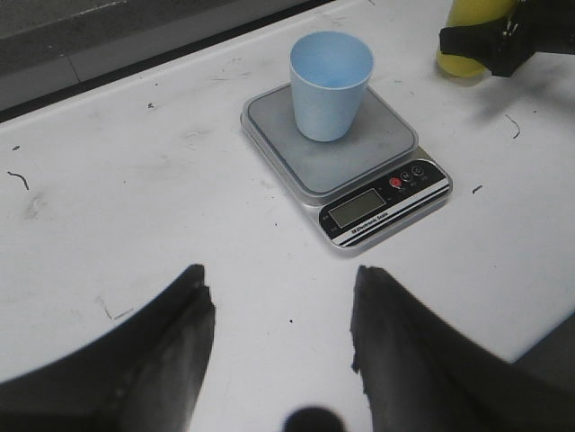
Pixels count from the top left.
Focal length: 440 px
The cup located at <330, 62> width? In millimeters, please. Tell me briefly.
In reality, the cup located at <330, 62> is 65 millimeters wide.

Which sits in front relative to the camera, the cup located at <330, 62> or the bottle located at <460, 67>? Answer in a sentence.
Between the cup located at <330, 62> and the bottle located at <460, 67>, the lens is nearest to the cup.

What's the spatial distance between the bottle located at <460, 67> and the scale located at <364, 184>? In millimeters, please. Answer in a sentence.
The bottle located at <460, 67> and the scale located at <364, 184> sit about 209 millimeters from each other.

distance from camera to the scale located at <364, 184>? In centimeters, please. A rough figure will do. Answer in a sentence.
From the viewpoint of this photo, the scale located at <364, 184> is 43 centimeters away.

